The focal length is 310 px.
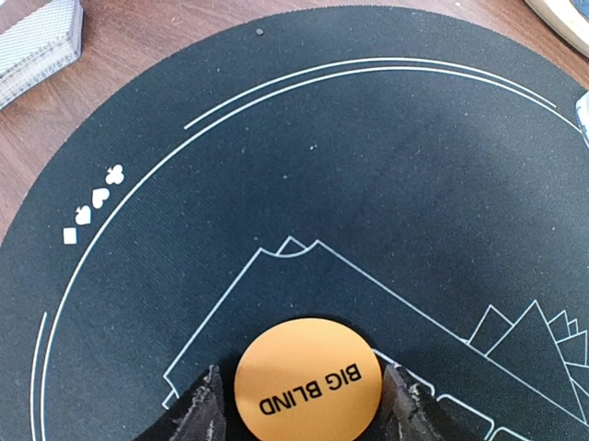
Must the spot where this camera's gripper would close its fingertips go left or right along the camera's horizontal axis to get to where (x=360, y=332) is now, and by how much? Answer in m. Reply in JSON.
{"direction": "right", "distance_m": 0.019}

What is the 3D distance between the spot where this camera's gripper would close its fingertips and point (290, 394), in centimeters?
0.6

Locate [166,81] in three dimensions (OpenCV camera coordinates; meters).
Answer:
(-0.062, -0.064, 0.127)

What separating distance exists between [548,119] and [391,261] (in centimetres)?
12.9

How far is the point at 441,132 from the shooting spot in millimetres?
123

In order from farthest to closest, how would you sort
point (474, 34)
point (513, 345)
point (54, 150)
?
point (474, 34)
point (54, 150)
point (513, 345)

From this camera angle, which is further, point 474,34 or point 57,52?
point 474,34

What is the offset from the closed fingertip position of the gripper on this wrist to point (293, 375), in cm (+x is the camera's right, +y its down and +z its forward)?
(-0.4, -0.4, 0.0)

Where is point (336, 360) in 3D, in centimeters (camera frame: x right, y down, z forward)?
(1.2, 4.6, 9.4)

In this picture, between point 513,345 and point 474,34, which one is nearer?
point 513,345

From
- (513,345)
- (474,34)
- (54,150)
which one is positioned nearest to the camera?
(513,345)

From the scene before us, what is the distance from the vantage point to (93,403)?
0.087 meters

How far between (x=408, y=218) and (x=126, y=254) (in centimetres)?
10.6

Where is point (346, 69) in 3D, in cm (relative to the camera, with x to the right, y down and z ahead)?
(2.2, -6.8, 13.0)

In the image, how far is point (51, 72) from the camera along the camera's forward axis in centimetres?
13.2

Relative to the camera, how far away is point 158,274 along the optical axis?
10.3 cm

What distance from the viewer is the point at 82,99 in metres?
0.127

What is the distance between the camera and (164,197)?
111 millimetres

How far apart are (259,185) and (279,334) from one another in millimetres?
53

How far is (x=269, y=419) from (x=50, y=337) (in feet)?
0.308

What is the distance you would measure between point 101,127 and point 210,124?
55 millimetres

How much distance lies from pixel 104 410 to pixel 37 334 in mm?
44

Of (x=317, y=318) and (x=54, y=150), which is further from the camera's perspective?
(x=54, y=150)

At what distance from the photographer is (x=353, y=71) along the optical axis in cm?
13.0

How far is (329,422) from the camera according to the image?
87 mm

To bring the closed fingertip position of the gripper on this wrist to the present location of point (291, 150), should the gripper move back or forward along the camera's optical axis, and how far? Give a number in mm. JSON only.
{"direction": "forward", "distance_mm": 25}

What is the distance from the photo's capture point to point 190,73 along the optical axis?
0.128 metres
